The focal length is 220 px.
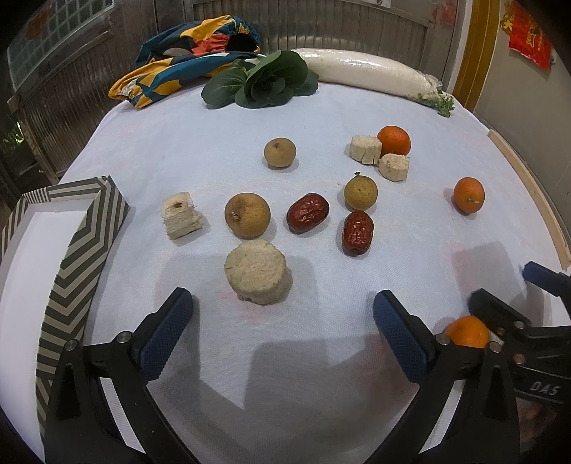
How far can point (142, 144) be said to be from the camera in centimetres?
20.9

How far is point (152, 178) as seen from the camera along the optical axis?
0.560 feet

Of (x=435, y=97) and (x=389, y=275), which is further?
(x=435, y=97)

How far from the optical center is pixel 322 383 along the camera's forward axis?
0.289ft

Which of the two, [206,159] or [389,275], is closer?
[389,275]

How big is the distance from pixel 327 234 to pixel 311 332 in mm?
62

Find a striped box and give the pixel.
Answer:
(71, 250)

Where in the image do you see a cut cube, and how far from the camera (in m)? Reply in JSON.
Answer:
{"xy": [181, 220], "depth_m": 0.120}

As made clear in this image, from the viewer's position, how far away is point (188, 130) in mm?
216

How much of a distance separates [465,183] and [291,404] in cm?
20.4

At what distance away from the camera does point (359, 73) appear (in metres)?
0.278

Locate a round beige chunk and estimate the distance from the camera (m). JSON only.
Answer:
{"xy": [255, 271], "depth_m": 0.103}

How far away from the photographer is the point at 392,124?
9.06 inches

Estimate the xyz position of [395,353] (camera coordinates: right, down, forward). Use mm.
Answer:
(51, 54, 79)

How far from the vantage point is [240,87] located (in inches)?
10.16

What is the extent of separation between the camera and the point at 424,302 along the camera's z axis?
11.0 centimetres

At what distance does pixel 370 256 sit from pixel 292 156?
0.095 m

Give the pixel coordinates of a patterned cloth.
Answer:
(186, 54)

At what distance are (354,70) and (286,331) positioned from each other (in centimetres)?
37.9

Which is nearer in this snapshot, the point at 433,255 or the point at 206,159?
the point at 433,255

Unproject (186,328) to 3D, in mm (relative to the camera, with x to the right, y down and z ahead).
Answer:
(-52, 51, 102)
